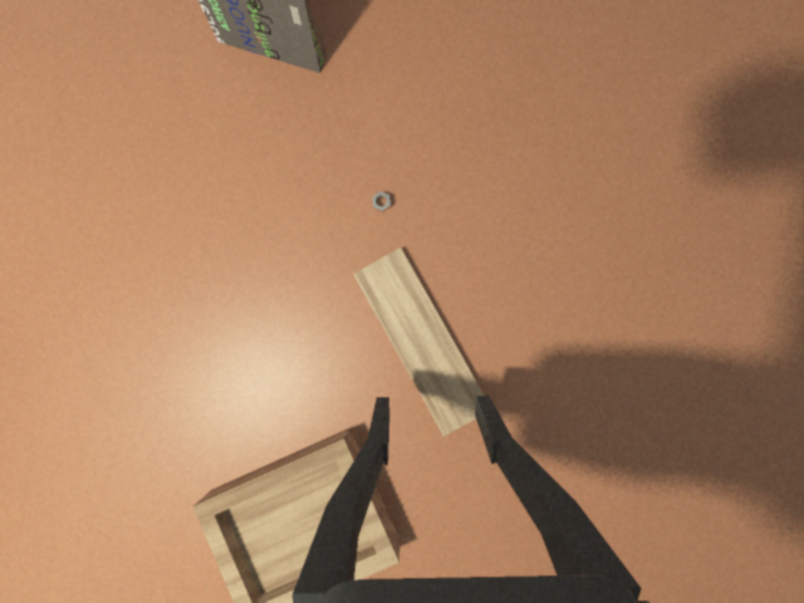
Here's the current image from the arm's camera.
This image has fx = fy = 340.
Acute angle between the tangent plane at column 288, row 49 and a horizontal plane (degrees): 77
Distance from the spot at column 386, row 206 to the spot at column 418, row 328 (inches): 2.8
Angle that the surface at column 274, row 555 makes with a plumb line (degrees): 90
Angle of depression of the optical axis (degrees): 88
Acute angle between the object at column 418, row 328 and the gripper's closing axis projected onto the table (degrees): 61
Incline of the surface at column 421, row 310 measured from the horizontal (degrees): 0
